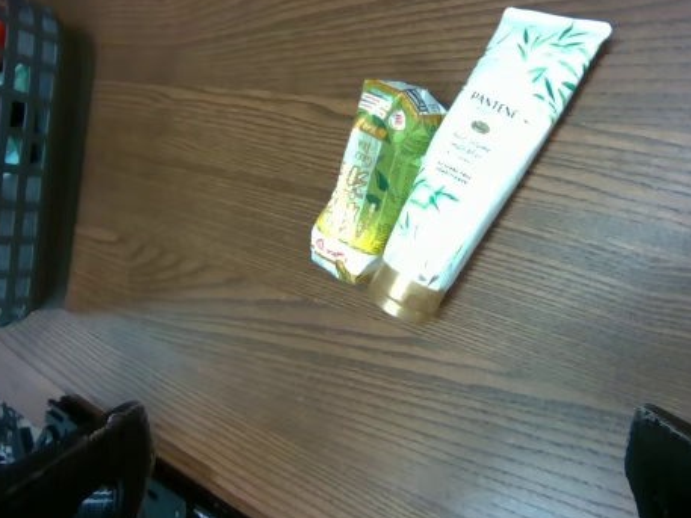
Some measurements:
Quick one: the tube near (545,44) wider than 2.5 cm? Yep
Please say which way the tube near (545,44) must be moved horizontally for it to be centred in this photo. Left
